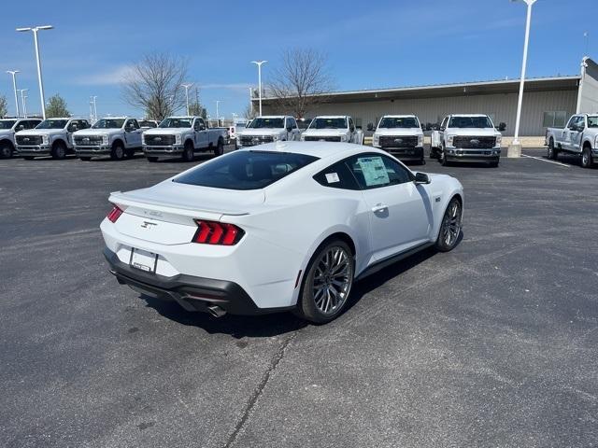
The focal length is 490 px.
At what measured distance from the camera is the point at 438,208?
6.00m

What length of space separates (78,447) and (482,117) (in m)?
19.5

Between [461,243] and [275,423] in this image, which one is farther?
[461,243]

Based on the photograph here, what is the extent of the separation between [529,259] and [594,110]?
38879mm

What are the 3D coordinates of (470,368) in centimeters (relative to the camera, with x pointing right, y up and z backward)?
(124, -104, -354)

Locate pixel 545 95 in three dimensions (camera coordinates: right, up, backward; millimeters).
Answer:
(20980, 10948, -41906)

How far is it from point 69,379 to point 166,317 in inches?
44.7

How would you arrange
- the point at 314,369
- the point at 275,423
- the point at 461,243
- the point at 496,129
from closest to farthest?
1. the point at 275,423
2. the point at 314,369
3. the point at 461,243
4. the point at 496,129

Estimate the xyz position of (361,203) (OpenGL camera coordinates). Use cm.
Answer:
(57, 19, -453)

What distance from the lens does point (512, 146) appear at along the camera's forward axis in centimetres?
2447

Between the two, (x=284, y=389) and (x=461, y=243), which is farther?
(x=461, y=243)

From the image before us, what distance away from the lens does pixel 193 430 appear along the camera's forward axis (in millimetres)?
2855

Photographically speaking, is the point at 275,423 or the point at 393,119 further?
the point at 393,119

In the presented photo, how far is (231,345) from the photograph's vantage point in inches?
154

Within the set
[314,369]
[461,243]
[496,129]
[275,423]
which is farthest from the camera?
[496,129]

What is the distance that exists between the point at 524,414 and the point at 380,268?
7.08 ft

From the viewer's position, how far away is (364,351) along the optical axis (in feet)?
12.5

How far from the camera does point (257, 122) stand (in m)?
21.6

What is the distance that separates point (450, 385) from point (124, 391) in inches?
86.0

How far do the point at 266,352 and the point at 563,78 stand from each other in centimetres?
4035

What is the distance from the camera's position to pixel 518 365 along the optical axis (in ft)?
11.7

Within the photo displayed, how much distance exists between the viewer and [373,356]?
12.2ft

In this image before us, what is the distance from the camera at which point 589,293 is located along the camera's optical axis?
503cm
